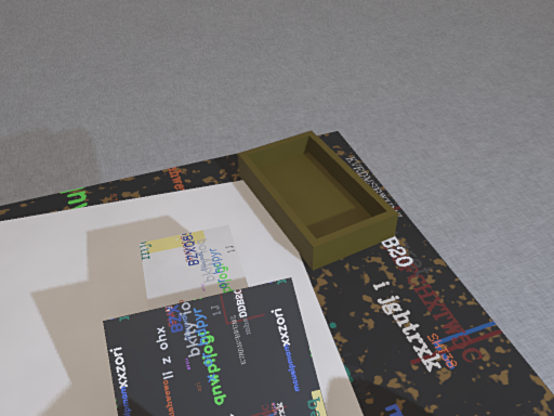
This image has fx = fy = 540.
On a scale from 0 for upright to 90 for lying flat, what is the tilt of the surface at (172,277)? around 90 deg
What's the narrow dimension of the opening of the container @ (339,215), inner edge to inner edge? around 71 millimetres
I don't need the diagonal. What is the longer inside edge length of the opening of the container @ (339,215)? around 134 millimetres
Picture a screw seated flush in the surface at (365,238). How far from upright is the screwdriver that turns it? around 90 deg
